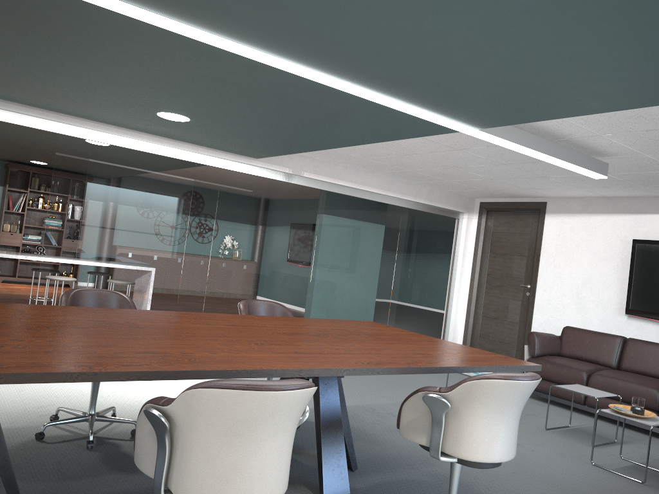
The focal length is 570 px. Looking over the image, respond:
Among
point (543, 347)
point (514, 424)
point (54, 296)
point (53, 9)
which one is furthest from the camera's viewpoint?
point (543, 347)

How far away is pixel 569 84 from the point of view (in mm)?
2584

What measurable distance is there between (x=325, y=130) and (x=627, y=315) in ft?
13.2

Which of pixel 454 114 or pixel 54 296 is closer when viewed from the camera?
pixel 454 114

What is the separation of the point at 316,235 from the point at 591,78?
4.32m

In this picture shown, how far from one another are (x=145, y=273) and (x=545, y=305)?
4657mm

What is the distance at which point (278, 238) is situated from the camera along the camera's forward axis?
20.5ft

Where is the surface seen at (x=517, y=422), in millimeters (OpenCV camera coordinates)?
(759, 709, 2308)

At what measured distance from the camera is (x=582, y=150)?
4446 millimetres

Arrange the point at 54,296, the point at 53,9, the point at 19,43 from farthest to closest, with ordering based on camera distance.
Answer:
the point at 54,296
the point at 19,43
the point at 53,9

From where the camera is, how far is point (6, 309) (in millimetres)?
2516

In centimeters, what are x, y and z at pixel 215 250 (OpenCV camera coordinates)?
(-116, 4, 584)

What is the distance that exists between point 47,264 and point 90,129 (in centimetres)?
124

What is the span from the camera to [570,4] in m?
1.85

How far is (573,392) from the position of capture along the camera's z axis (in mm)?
4618

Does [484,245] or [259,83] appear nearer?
[259,83]

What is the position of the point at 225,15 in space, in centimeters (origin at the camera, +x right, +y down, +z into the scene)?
(-42, -93, 231)

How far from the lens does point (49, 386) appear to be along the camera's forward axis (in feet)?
12.7

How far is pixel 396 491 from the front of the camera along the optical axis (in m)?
2.86

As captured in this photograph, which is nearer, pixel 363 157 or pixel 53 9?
pixel 53 9

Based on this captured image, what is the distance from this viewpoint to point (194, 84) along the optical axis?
133 inches

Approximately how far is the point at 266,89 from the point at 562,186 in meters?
4.04

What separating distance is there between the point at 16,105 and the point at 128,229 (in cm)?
137
